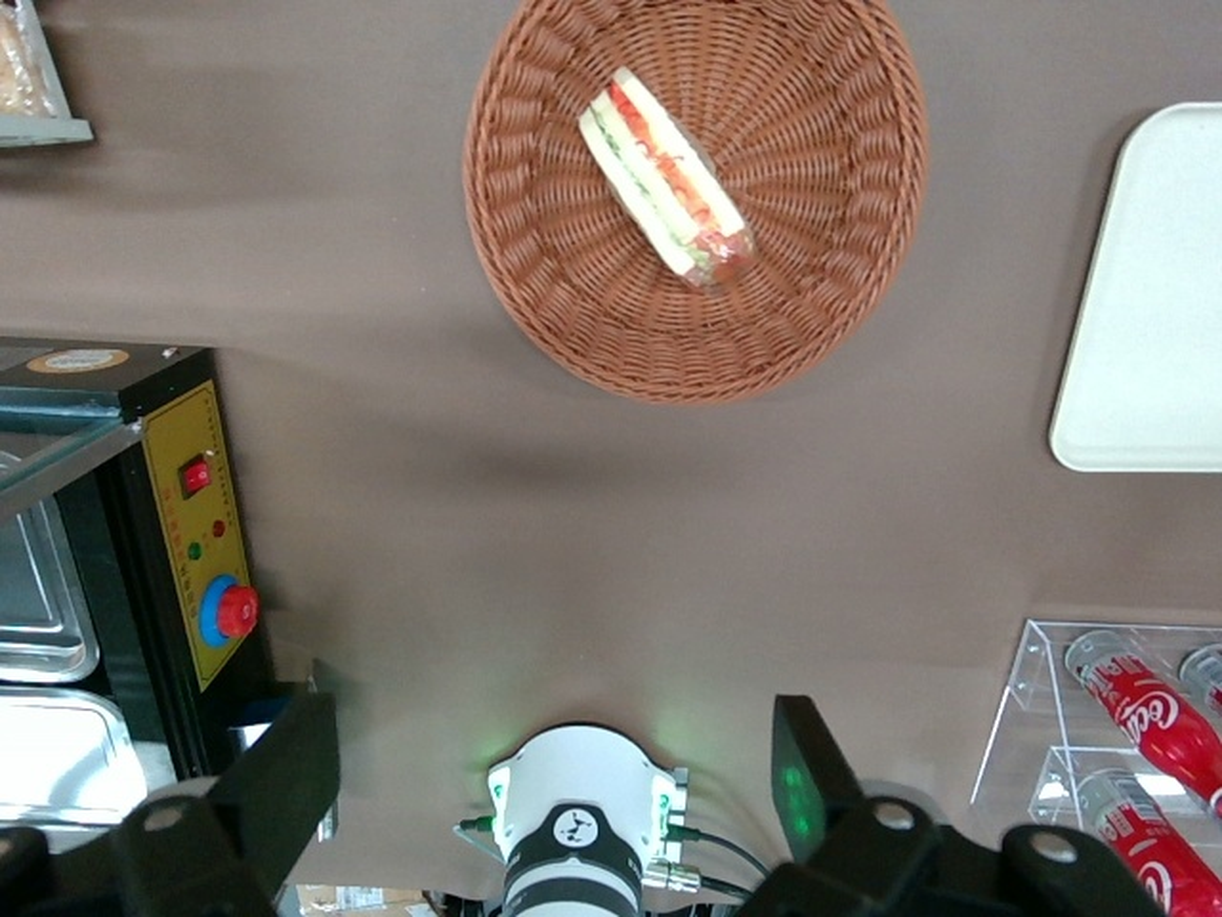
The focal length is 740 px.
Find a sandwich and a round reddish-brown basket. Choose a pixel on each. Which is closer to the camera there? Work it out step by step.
Sandwich: pixel (667, 176), depth ≈ 43.1 cm
Round reddish-brown basket: pixel (575, 287), depth ≈ 54.3 cm
Compare the depths: 43.1 < 54.3
Answer: sandwich
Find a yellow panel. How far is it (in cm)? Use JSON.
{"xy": [193, 554], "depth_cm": 56.1}
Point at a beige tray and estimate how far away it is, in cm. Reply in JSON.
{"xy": [1156, 287], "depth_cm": 54.1}
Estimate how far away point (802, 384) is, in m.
0.58
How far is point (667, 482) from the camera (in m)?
0.62
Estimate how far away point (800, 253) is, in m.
0.53
